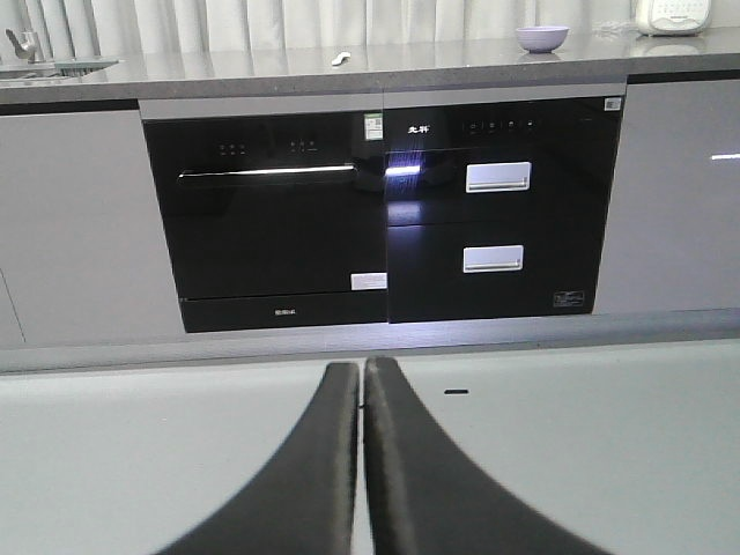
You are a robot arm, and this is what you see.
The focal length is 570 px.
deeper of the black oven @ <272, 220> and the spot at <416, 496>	black oven @ <272, 220>
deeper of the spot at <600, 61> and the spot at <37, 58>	spot at <37, 58>
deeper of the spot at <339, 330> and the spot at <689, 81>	spot at <339, 330>
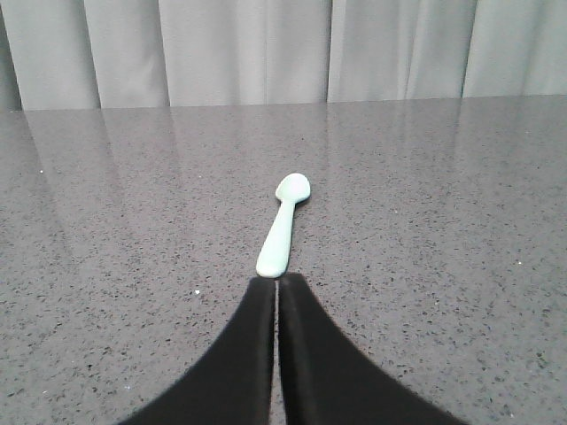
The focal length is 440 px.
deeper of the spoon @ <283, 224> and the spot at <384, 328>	spoon @ <283, 224>
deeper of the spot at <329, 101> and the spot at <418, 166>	spot at <329, 101>
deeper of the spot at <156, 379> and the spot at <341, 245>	spot at <341, 245>
